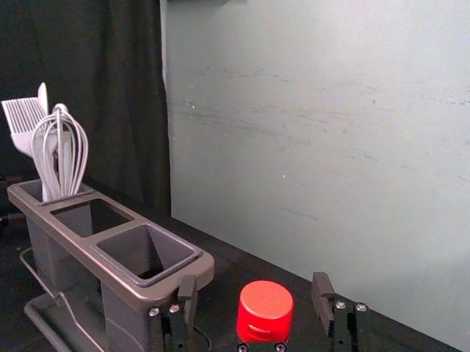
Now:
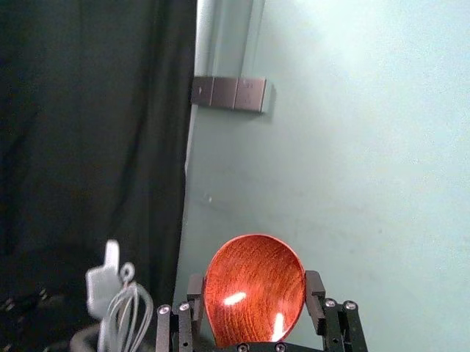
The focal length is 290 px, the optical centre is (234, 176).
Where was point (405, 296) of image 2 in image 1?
[401, 168]
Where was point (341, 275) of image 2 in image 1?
[334, 159]
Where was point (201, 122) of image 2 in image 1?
[173, 22]
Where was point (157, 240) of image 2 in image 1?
[145, 158]
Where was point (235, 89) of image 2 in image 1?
out of view
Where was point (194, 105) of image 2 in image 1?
[162, 0]
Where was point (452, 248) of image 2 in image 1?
[452, 104]
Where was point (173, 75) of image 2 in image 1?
out of view
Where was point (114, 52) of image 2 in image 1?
out of view
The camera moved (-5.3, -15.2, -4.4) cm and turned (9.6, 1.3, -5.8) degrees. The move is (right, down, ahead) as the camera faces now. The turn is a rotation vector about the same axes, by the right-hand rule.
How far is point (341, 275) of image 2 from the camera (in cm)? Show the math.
In image 1: (334, 159)
Lens distortion: small
Corrected for the turn = (334, 159) rotated by (-9.6, -1.3, 5.8) degrees = (326, 217)
Shift in y = 217 - 275 = -58 px
Pixels from centre = 217 - 176 = 41 px
Depth = (focal length * move down - pixels from centre * move ahead) / shift = (290 * (-15.2) - 41 * (-4.4)) / (-58) = (-4408 - (-180.4)) / (-58) = -4227.6 / (-58) = 72.9 cm
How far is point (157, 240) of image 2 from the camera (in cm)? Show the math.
In image 1: (145, 158)
Lens distortion: small
Corrected for the turn = (145, 158) rotated by (-9.6, -1.3, 5.8) degrees = (137, 197)
Shift in y = 197 - 240 = -43 px
Pixels from centre = 197 - 176 = 21 px
Depth = (focal length * move down - pixels from centre * move ahead) / shift = (290 * (-15.2) - 21 * (-4.4)) / (-43) = (-4408 - (-92.4)) / (-43) = -4315.6 / (-43) = 100.4 cm
